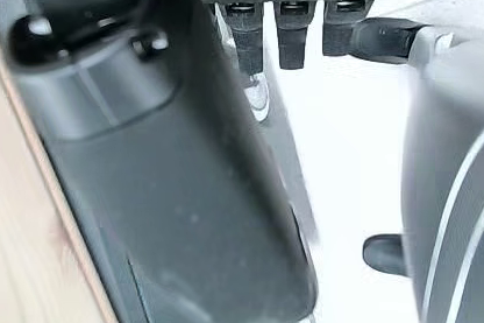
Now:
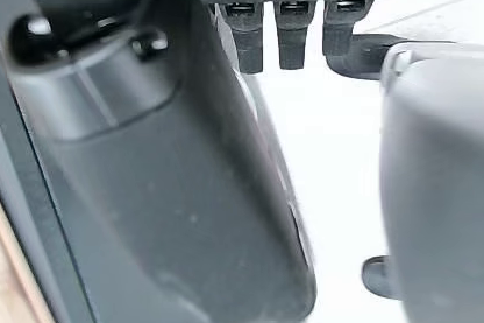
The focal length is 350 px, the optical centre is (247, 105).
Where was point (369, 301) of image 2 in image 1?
[369, 273]
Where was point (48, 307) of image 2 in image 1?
[91, 258]
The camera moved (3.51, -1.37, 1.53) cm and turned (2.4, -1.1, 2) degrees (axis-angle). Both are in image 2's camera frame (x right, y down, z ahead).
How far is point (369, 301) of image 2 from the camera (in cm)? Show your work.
Match in image 1: (369, 273)
Lens distortion: small
Without the rotation = (369, 273) rotated by (-2.4, 1.1, -2) degrees = (386, 288)
Parallax in x = 386 - 369 = 17 px
Pixels from centre = 386 - 247 = 139 px
Depth = (focal length * move right - pixels from centre * move ahead) / parallax = (350 * 3.51 - 139 * 1.53) / 17 = (1228.5 - 212.67) / 17 = 1015.83 / 17 = 59.8 cm
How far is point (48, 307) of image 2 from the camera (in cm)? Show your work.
Match in image 1: (91, 258)
Lens distortion: small
Without the rotation = (91, 258) rotated by (-2.4, 1.1, -2) degrees = (102, 280)
Parallax in x = 102 - 48 = 54 px
Pixels from centre = 102 - 247 = -145 px
Depth = (focal length * move right - pixels from centre * move ahead) / parallax = (350 * 3.51 - (-145) * 1.53) / 54 = (1228.5 - (-221.85)) / 54 = 1450.35 / 54 = 26.9 cm
